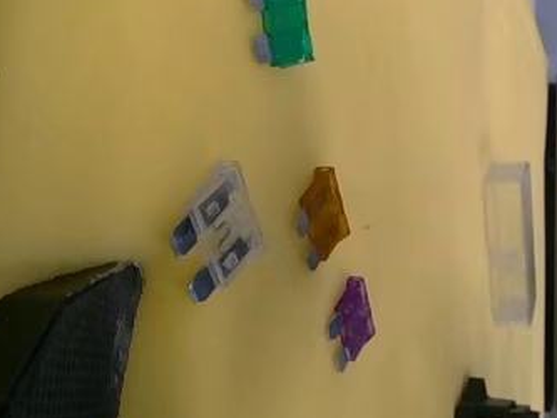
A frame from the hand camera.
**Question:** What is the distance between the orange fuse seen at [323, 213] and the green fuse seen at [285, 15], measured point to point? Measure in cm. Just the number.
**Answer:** 4.5

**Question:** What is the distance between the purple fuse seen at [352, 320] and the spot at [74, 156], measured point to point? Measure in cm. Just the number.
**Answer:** 9.8

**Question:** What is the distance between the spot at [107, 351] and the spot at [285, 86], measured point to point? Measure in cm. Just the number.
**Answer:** 7.8

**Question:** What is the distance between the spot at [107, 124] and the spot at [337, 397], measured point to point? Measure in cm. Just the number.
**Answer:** 10.1

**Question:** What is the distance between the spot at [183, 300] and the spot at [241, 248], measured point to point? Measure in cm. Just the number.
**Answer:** 1.7

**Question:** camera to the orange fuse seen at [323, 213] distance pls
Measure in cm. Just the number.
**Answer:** 15.2

